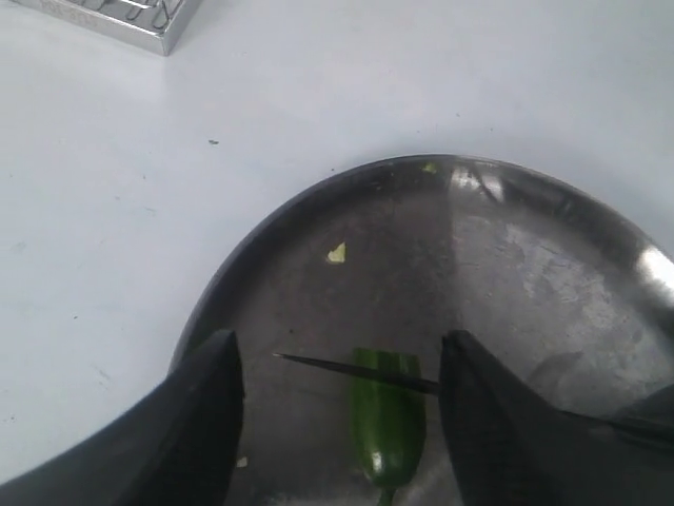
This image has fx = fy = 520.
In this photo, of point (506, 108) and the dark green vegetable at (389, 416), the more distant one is point (506, 108).
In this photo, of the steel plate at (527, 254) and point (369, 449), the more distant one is the steel plate at (527, 254).
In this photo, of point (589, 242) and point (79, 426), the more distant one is point (589, 242).
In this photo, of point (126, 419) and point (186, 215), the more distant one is point (186, 215).
